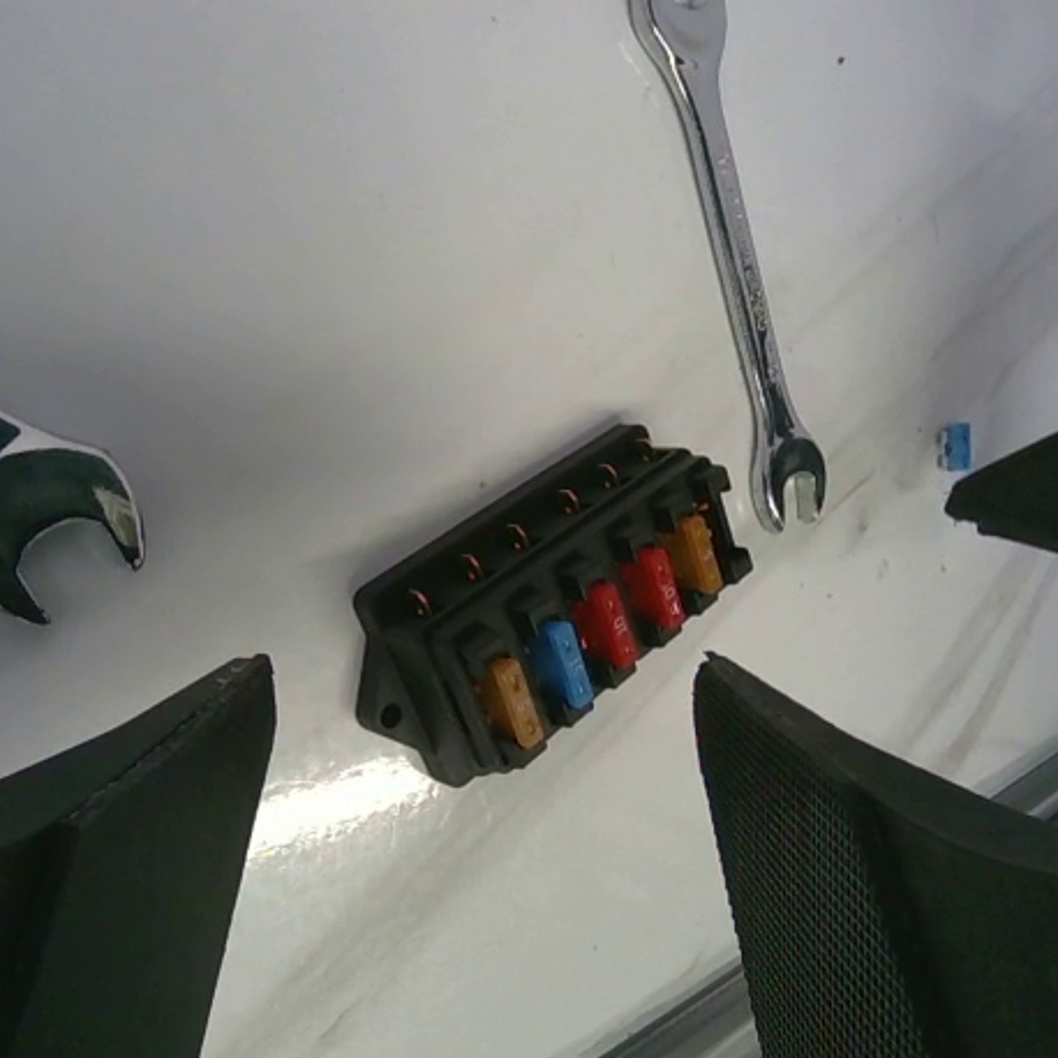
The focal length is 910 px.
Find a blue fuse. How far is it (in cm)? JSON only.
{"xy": [562, 671], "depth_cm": 18.9}
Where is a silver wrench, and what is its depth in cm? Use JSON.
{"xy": [680, 33], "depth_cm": 24.2}
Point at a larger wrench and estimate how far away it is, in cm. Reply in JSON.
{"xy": [8, 479], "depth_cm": 15.0}
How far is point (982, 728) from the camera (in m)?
0.403
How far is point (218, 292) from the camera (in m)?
0.175
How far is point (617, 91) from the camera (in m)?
0.236
